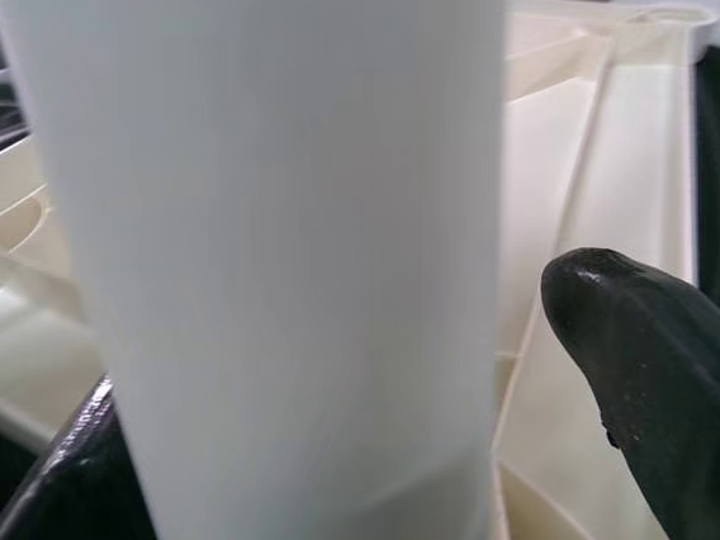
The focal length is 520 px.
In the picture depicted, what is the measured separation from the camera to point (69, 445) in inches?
2.39

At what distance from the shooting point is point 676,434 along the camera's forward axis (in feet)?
0.219

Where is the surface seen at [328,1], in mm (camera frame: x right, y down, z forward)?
(-3, -27, 51)

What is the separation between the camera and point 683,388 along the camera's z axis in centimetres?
6.4

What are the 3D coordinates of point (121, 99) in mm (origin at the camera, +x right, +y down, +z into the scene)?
(-22, -16, 46)

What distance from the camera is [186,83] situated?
45 millimetres

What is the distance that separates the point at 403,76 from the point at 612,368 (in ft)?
0.202

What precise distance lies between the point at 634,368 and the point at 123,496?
0.073 meters

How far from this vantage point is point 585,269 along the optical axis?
0.085m

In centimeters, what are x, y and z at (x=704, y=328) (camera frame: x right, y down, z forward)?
(4.2, 0.7, 6.3)

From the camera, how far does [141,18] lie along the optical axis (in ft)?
0.145

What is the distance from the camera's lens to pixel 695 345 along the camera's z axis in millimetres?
62

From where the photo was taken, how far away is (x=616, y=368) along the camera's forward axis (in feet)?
0.274

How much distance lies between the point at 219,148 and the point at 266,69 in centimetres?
1.0

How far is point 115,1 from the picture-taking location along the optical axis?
0.144 feet

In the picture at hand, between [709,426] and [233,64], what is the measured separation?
0.066 metres

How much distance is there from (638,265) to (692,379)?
32 mm

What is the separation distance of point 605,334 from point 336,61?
5.9 cm
